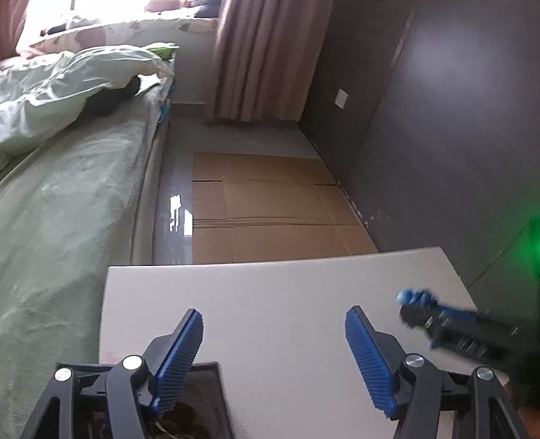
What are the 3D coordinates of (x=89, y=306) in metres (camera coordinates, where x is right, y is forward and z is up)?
(-0.173, 0.195, -0.078)

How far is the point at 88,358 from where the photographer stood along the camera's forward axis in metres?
0.159

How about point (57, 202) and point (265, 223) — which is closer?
point (57, 202)

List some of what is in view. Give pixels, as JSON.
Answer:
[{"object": "green cover", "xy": [21, 248]}]

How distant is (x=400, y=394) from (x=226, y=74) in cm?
151.4

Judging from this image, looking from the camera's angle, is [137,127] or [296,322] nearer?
[296,322]

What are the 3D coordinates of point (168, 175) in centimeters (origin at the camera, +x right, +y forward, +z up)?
(-43.7, 106.5, 19.5)

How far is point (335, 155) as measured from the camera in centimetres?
127.5

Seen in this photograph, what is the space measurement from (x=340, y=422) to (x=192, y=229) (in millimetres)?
798

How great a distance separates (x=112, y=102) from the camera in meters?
0.476

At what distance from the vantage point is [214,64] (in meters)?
1.210

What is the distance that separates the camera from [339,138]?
4.070 ft

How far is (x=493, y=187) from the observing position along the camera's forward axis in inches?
19.57

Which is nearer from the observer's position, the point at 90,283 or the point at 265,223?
the point at 90,283

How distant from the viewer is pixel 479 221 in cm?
54.5

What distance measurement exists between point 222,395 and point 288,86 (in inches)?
62.25

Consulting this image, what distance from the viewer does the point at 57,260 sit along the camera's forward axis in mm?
207

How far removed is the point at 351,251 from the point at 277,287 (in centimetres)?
76.1
